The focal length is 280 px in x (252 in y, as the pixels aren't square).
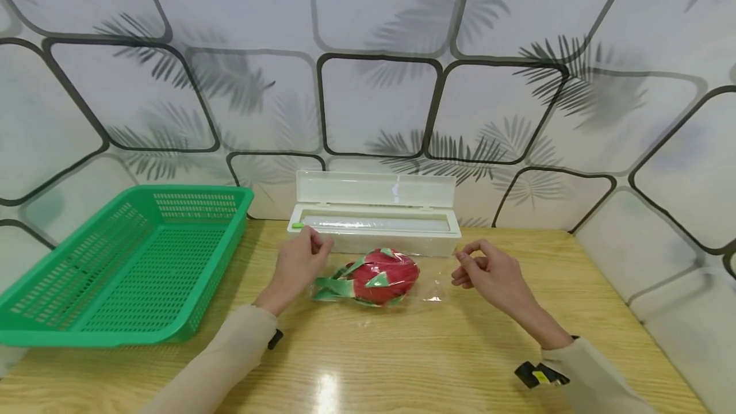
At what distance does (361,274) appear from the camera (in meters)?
0.444

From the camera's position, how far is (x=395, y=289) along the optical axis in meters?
0.447

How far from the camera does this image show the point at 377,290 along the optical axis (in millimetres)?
444

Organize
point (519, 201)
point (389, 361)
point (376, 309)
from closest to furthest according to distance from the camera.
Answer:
1. point (389, 361)
2. point (376, 309)
3. point (519, 201)

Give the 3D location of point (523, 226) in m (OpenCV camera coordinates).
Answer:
(0.373, 0.054, 0.659)

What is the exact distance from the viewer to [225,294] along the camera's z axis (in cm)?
50.0

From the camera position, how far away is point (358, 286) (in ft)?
1.465

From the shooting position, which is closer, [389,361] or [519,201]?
[389,361]

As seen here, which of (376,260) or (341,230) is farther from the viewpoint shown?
(341,230)

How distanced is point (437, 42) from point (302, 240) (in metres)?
0.388

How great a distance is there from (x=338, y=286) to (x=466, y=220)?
360mm

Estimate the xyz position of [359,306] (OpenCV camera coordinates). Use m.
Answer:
(-0.014, 0.197, 0.492)

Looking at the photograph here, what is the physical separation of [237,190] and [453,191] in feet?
1.490

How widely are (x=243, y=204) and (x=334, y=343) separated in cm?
32.9

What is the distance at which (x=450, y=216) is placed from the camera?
57.8 cm

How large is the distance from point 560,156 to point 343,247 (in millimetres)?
452

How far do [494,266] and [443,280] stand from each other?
160 millimetres

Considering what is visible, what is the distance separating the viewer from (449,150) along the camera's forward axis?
535mm

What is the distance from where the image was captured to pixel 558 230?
658 millimetres

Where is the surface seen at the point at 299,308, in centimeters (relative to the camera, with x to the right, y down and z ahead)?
(-11.7, 19.6, 47.8)

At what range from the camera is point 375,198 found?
1.949 feet

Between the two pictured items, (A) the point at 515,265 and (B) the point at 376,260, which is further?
(B) the point at 376,260

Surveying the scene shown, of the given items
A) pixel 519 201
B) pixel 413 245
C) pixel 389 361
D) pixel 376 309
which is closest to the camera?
pixel 389 361
